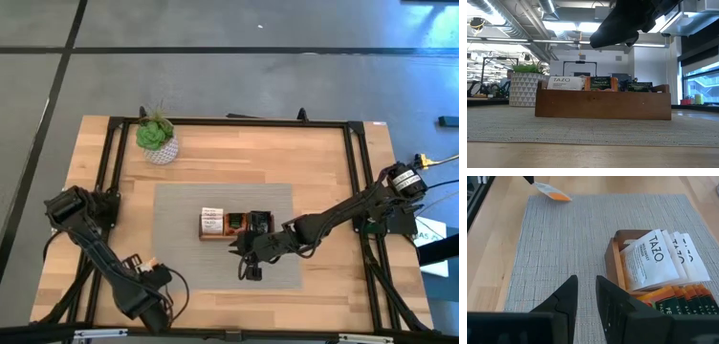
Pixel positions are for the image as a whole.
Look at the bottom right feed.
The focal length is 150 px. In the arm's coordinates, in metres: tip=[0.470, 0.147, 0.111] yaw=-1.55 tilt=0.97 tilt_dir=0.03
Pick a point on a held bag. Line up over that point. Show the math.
Held bag: at (550, 192)
Where the gripper would land: (582, 322)
Offset right in the picture ≈ -0.059 m
Offset up in the picture ≈ 0.250 m
Picture right, in the arm's axes = (cos(yaw), sin(yaw)) = (cos(-1.55), sin(-1.55)) = (0.021, -1.000)
Picture up, in the arm's axes = (-sin(yaw), cos(yaw)) = (1.000, 0.021)
Move = offset right × picture right + offset up × picture up = -0.059 × (0.021, -1.000) + 0.250 × (1.000, 0.021) = (0.249, 0.064) m
Target = tip + move = (0.470, 0.147) + (0.249, 0.064) = (0.719, 0.211) m
Length of the move = √(0.249² + 0.064²) = 0.257 m
Lined up before the move (within 0.02 m)? 0.257 ≥ 0.02, so no
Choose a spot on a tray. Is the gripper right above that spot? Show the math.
Tray: at (617, 264)
Where the gripper would land: (582, 322)
Offset right in the picture ≈ 0.044 m
Offset up in the picture ≈ 0.058 m
Picture right, in the arm's axes = (cos(yaw), sin(yaw)) = (cos(-1.55), sin(-1.55)) = (0.021, -1.000)
Picture up, in the arm's axes = (-sin(yaw), cos(yaw)) = (1.000, 0.021)
Move = offset right × picture right + offset up × picture up = 0.044 × (0.021, -1.000) + 0.058 × (1.000, 0.021) = (0.059, -0.043) m
Target = tip + move = (0.470, 0.147) + (0.059, -0.043) = (0.529, 0.104) m
Length of the move = √(0.059² + (-0.043)²) = 0.073 m
Lined up (within 0.02 m)? 0.073 ≥ 0.02, so no
